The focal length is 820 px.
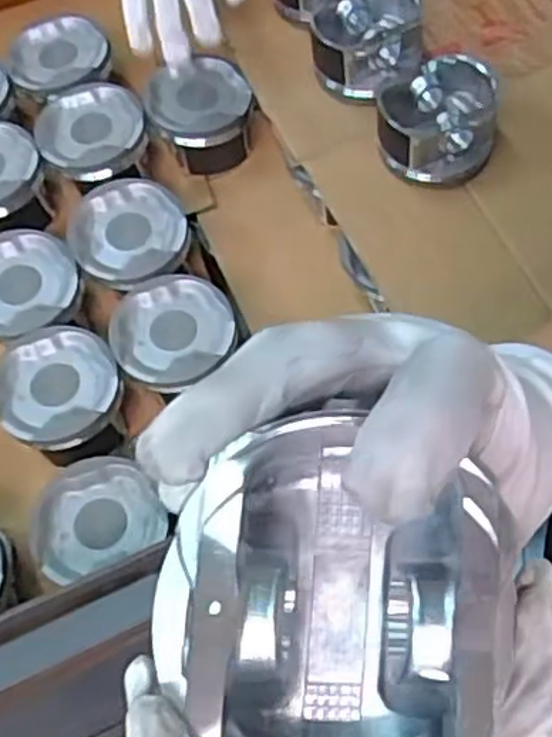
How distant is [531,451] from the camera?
22.7 cm

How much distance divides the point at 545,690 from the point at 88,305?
0.58m

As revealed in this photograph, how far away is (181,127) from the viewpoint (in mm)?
725

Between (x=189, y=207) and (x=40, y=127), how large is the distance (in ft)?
0.46

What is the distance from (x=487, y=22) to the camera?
0.73 metres

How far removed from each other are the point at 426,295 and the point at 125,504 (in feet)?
0.88

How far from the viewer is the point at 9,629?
18.57 inches

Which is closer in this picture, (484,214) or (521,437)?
(521,437)

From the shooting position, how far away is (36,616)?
474mm

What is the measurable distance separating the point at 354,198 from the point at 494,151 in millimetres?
119

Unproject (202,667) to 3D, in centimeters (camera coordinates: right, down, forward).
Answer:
(-1.5, 6.4, 17.9)

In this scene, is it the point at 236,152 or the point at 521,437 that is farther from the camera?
the point at 236,152

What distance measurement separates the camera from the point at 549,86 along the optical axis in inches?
27.63

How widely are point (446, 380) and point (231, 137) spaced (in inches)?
23.48

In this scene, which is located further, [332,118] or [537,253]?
[332,118]

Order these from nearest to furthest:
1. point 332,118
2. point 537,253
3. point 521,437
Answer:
point 521,437, point 537,253, point 332,118

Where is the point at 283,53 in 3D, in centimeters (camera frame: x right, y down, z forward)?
(1.1, -28.6, 75.9)

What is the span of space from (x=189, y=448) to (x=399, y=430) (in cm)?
4.7

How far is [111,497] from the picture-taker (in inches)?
23.28

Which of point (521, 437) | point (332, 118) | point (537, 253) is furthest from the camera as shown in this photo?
point (332, 118)

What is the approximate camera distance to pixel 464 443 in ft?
0.58

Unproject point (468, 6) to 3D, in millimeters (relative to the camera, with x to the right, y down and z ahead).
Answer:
(178, -330, 738)

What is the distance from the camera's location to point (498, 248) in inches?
24.40
